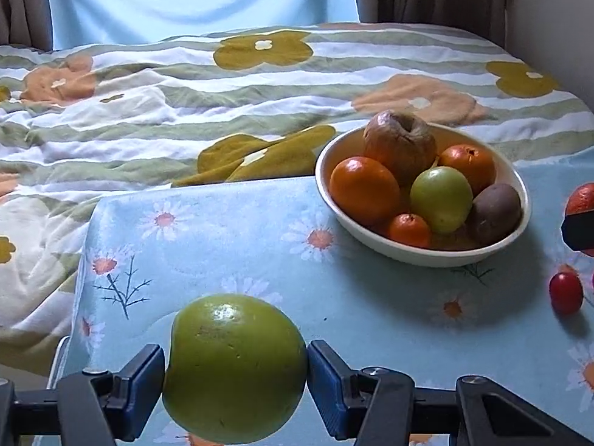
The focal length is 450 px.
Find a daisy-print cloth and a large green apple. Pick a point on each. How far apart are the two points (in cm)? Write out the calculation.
Daisy-print cloth: at (218, 243), depth ≈ 38.8 cm
Large green apple: at (236, 369), depth ≈ 12.8 cm
Offset in the image plane ≈ 4.3 cm
Depth offset = 38.8 − 12.8 = 26.0 cm
Total distance = √(offset in the image plane² + depth offset²) = √(4.3² + 26.0²) = 26.4 cm
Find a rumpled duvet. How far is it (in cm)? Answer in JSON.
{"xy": [60, 114], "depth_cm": 103.3}
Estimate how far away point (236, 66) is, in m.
1.080
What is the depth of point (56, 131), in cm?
96.9
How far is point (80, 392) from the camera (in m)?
0.094
